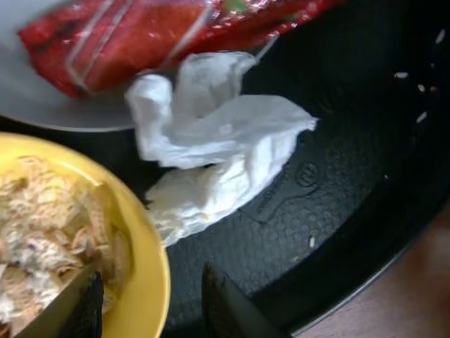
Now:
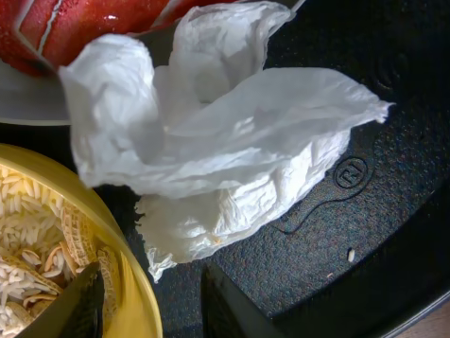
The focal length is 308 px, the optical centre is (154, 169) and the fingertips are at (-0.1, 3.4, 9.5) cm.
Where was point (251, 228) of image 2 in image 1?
[232, 208]
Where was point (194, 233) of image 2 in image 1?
[190, 212]
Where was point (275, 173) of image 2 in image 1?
[247, 165]
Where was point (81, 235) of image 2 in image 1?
[104, 218]
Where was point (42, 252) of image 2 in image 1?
[69, 234]
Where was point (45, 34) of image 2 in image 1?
[88, 67]
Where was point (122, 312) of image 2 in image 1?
[133, 281]
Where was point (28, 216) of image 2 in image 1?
[60, 204]
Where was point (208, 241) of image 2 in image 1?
[201, 219]
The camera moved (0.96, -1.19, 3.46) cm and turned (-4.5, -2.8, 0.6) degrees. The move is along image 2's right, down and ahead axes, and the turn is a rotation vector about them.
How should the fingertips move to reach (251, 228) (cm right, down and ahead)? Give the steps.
In image 1: (232, 208)
Lens distortion: small
With the camera's turn undone = (232, 208) rotated by (4.5, 2.8, -0.6) degrees = (248, 183)
Shift in y = 183 - 228 = -45 px
Pixels from centre = 183 - 169 = 14 px
Depth = (focal length * move down - pixels from centre * move ahead) / shift = (308 * (-1.19) - 14 * 3.46) / (-45) = (-366.52 - 48.44) / (-45) = -414.96 / (-45) = 9.2 cm
Right of the camera = (x - centre x) * depth / focal length = (251 - 154) * 9.2 / 308 = 2.9 cm
Down from the camera = (y - centre y) * depth / focal length = (228 - 169) * 9.2 / 308 = 1.8 cm
From the fingertips = (right, down, depth) - fingertips = (2.9, 1.8, 9.2) - (-0.1, 3.4, 9.5) = (3.0, -1.6, -0.3) cm
Is that point where the fingertips would close? maybe
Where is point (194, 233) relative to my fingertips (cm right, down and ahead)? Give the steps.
In image 1: (190, 212)
Lens distortion: small
With the camera's turn undone = (190, 212) rotated by (4.5, 2.8, -0.6) degrees = (205, 187)
Shift in y = 187 - 233 = -46 px
Pixels from centre = 187 - 169 = 18 px
Depth = (focal length * move down - pixels from centre * move ahead) / shift = (308 * (-1.19) - 18 * 3.46) / (-46) = (-366.52 - 62.28) / (-46) = -428.8 / (-46) = 9.3 cm
Right of the camera = (x - centre x) * depth / focal length = (194 - 154) * 9.3 / 308 = 1.2 cm
Down from the camera = (y - centre y) * depth / focal length = (233 - 169) * 9.3 / 308 = 1.9 cm
From the fingertips = (right, down, depth) - fingertips = (1.2, 1.9, 9.3) - (-0.1, 3.4, 9.5) = (1.3, -1.5, -0.2) cm
Is that point where the fingertips would close? maybe
